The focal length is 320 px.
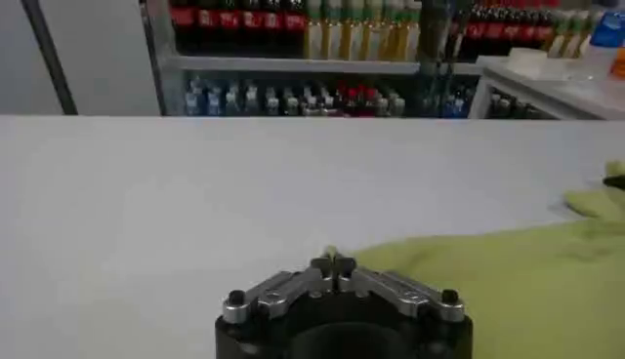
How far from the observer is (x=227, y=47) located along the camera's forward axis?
111.6 centimetres

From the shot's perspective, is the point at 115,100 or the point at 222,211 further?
the point at 115,100

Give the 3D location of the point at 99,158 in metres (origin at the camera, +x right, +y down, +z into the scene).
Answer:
(-0.245, -0.029, 0.365)

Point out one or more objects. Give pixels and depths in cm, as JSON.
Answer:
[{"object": "T-shirt", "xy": [509, 287], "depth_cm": 23.7}, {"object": "table", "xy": [196, 196], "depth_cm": 31.6}]

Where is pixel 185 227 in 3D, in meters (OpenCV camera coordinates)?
(-0.111, 0.038, 0.277)

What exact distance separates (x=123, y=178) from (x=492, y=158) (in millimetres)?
448

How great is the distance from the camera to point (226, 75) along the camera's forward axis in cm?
134.2

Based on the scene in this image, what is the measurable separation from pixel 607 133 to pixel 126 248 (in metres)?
0.707

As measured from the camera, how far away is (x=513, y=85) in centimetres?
95.5

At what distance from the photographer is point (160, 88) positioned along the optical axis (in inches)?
40.45

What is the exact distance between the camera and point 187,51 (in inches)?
43.06

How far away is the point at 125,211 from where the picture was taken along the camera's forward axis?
0.291m

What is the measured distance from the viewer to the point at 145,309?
208mm

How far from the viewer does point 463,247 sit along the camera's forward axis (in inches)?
10.51

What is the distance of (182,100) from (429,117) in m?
0.943

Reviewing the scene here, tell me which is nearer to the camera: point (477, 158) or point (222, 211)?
point (222, 211)

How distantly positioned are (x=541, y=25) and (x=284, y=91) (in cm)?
103.7

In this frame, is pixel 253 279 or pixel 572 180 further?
pixel 572 180
